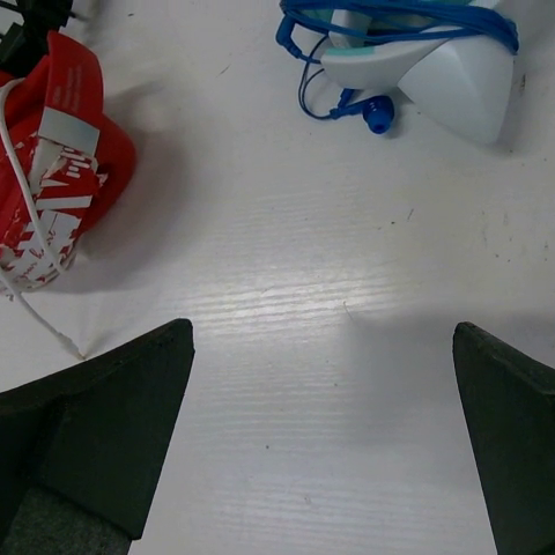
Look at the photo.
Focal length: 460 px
Are the gripper and the headphones at (442,52) aligned to within 3 centimeters? Return JSON.
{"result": false}
fingertips to the headphones at (442,52), forward component along the gripper's axis only? I need it in centimetres. Return JSON.
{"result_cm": 10.7}
